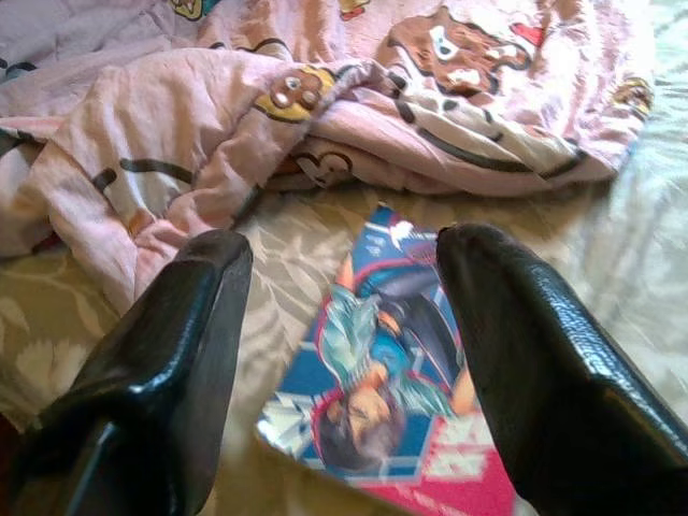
### Using depth, how far is the surface at (8, 68) from the surface at (162, 249)?
[A] 10cm [B] 20cm [C] 14cm [D] 30cm
D

### Using depth, how far is the surface at (103, 202) from the surface at (353, 153)?
[A] 48cm [B] 18cm [C] 30cm [D] 77cm
B

### Using depth, how far is the surface at (85, 142) from the surface at (185, 72)?
[A] 6cm [B] 4cm [C] 9cm
C

### The surface at (353, 153) and the surface at (618, 32): which of them is farther from the lens?
[A] the surface at (618, 32) [B] the surface at (353, 153)
A

